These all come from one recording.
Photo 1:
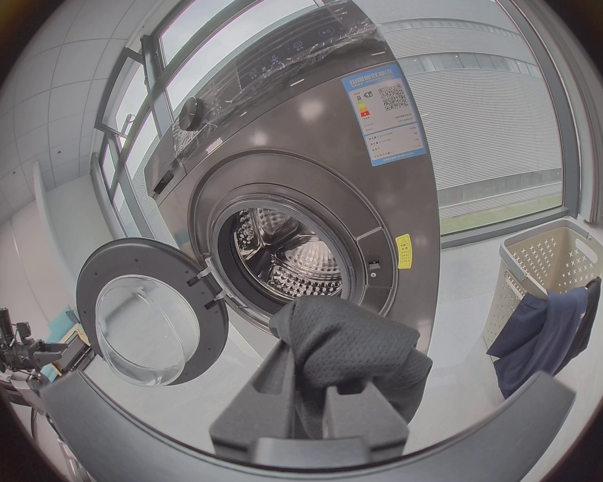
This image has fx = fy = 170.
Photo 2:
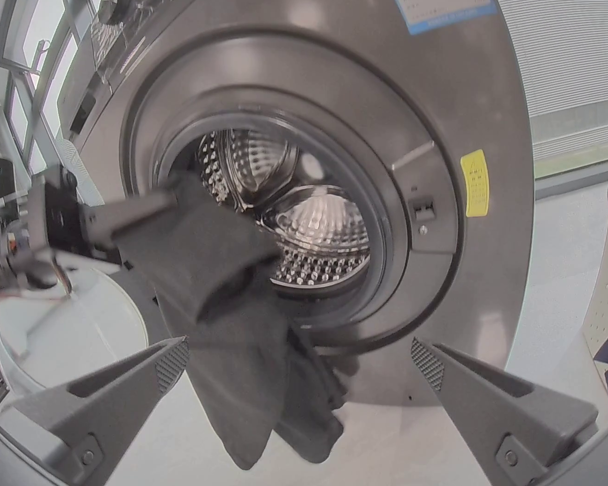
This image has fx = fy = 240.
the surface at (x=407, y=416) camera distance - 16.9 inches
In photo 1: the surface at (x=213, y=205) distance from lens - 12.0 inches
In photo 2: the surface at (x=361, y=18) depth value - 4.7 inches
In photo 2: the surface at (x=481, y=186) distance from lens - 6.4 inches
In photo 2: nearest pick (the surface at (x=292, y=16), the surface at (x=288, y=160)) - the surface at (x=292, y=16)
